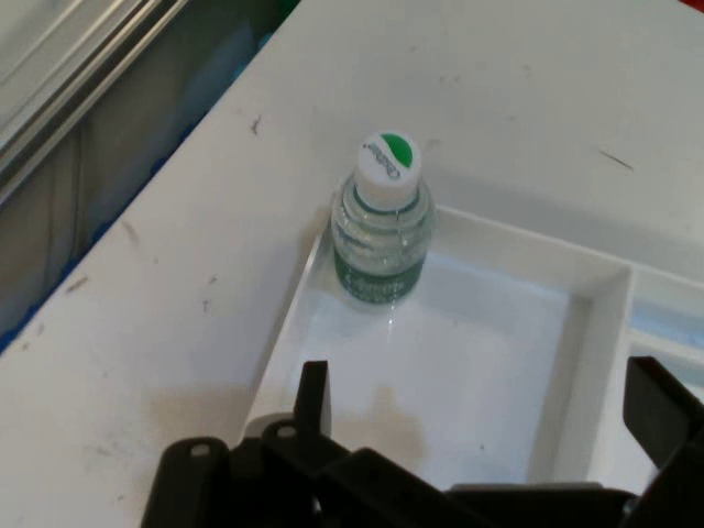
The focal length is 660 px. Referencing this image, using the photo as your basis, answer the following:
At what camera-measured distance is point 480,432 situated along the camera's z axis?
1.490 ft

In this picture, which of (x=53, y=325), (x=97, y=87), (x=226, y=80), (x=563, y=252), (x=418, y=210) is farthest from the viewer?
(x=226, y=80)

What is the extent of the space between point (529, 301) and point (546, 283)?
0.059 feet

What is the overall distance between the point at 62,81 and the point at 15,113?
0.154 feet

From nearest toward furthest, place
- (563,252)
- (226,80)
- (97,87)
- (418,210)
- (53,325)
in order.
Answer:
(418,210)
(563,252)
(53,325)
(97,87)
(226,80)

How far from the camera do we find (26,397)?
0.472 metres

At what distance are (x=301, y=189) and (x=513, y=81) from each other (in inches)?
7.85

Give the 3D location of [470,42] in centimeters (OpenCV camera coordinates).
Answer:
(10.0, -18.9, 57.1)

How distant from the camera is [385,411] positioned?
0.461 meters

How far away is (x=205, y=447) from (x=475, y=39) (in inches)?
20.49

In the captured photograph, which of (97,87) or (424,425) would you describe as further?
(97,87)

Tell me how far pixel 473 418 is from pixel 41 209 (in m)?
0.566

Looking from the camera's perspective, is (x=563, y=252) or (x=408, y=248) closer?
(x=408, y=248)

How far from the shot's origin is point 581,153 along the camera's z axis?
1.746ft

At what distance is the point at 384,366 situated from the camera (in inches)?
18.56

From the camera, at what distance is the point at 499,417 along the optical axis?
0.457 metres

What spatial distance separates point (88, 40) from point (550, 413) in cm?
49.5

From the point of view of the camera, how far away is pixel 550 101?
0.550 meters

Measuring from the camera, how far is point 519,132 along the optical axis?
540mm

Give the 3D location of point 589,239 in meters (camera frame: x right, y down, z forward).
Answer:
(0.179, -0.018, 0.507)

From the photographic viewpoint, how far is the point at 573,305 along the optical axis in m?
0.482

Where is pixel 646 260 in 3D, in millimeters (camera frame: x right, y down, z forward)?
(219, -2, 500)
